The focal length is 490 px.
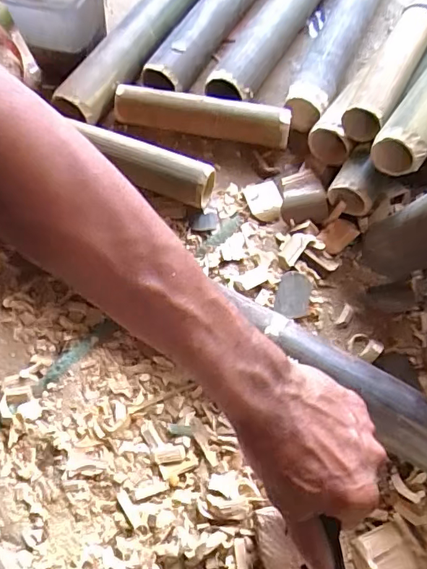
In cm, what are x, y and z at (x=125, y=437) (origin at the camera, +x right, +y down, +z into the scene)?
(-8.8, 15.4, 49.7)

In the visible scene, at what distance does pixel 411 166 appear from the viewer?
0.52m

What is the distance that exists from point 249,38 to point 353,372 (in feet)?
1.58

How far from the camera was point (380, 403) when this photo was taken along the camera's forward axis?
17.65 inches

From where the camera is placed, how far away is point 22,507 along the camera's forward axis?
0.47m

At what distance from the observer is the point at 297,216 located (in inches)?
23.71

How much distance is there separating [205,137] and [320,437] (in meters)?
0.47

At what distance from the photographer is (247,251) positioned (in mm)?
589

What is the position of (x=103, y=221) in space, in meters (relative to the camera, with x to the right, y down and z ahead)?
(-0.061, -0.035, 0.272)

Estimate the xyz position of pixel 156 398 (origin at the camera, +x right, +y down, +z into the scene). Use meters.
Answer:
(-0.060, 0.119, 0.515)

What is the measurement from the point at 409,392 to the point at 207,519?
223mm

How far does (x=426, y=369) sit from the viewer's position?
0.53 metres

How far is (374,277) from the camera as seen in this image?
575 mm

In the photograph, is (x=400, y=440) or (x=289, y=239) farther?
(x=289, y=239)

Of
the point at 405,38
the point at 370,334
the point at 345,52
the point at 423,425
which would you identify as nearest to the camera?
the point at 423,425

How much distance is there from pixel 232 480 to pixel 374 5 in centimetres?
72.5

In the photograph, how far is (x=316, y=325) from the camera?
0.55 metres

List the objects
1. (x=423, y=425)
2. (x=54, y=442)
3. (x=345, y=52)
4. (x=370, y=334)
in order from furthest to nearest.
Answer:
(x=345, y=52) → (x=370, y=334) → (x=54, y=442) → (x=423, y=425)

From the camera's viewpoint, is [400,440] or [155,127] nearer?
[400,440]

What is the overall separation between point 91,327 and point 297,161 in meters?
0.34

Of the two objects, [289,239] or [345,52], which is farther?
[345,52]

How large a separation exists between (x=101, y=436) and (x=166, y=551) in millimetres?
124

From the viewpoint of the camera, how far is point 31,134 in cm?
24.8
